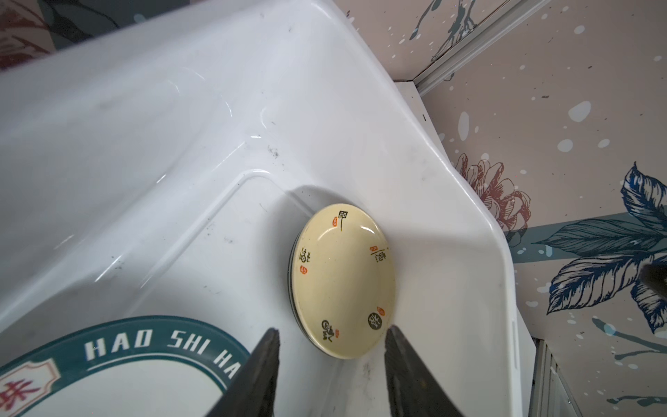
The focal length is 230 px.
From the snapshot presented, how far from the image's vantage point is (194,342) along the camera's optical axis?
16.3 cm

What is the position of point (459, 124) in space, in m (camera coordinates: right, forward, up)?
(0.330, 0.604, 0.190)

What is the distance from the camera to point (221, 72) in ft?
0.432

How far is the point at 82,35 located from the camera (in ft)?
0.552

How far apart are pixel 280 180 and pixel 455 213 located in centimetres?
19.8

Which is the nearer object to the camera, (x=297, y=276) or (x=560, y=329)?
(x=297, y=276)

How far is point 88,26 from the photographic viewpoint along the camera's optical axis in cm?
16.6

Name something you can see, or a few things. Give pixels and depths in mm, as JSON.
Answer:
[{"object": "pale yellow plate", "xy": [343, 281], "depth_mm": 276}]

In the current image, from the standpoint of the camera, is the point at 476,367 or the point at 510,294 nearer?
the point at 476,367

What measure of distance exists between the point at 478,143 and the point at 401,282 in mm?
457

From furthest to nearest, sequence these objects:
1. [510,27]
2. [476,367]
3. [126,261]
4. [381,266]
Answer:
[510,27] > [381,266] > [476,367] > [126,261]

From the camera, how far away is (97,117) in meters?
0.080

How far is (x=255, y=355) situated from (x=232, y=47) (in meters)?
0.136

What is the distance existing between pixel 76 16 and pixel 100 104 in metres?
0.151

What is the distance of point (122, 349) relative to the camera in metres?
0.142

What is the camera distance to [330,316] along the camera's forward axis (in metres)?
0.251

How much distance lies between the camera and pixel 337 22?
6.95 inches

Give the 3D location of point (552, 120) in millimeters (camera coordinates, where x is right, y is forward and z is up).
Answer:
(453, 480, 159)
